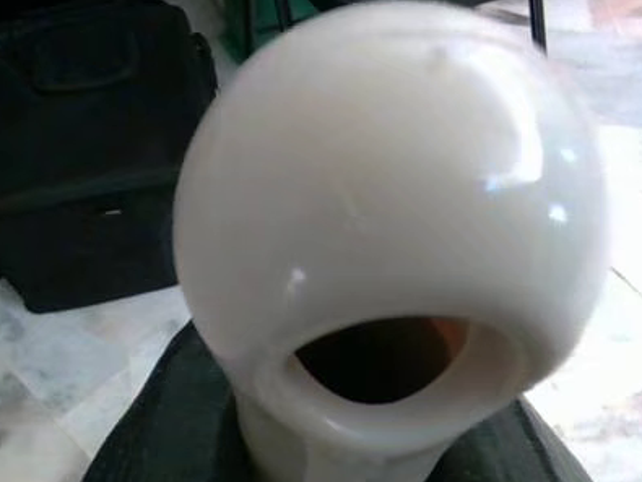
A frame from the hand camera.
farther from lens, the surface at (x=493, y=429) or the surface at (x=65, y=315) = The surface at (x=65, y=315).
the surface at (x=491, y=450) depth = 6.5 centimetres.
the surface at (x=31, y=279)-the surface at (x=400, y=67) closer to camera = The surface at (x=400, y=67).
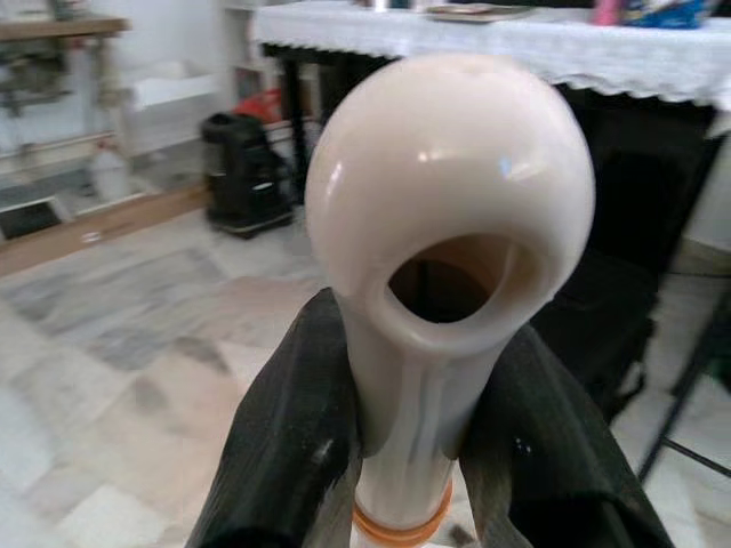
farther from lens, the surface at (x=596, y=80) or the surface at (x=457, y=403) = The surface at (x=596, y=80).
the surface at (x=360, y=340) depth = 6.0 centimetres.
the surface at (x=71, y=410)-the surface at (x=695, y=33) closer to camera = The surface at (x=695, y=33).
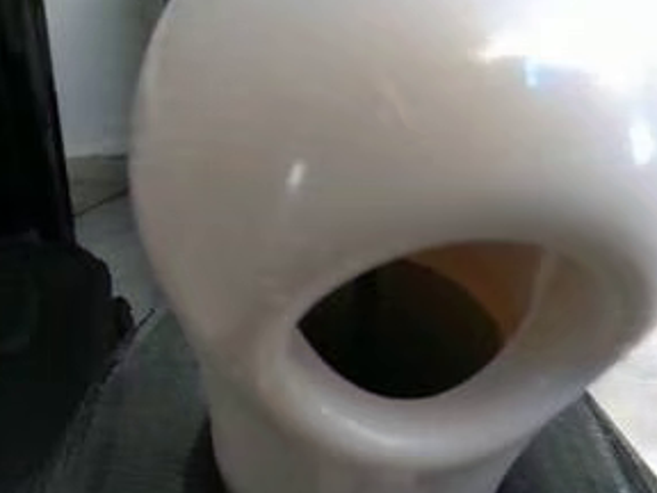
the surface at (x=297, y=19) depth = 5.6 centimetres.
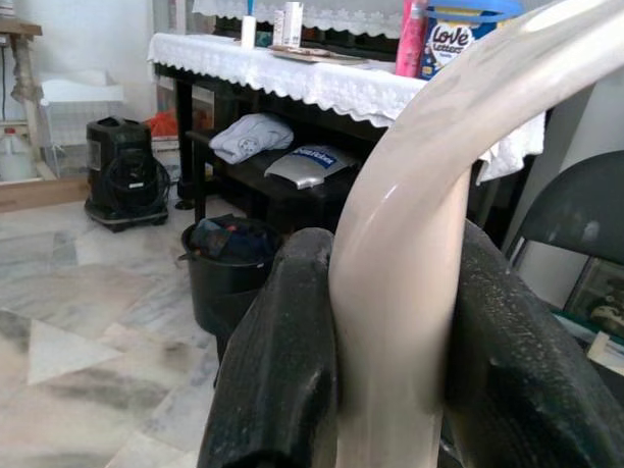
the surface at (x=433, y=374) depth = 6.8 centimetres.
